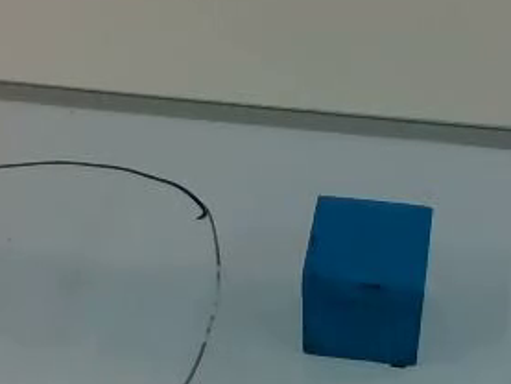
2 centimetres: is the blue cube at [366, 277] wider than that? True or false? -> True
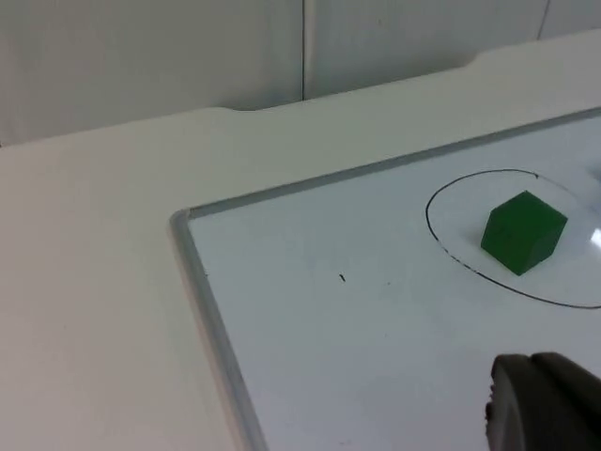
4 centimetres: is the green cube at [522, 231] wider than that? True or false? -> True
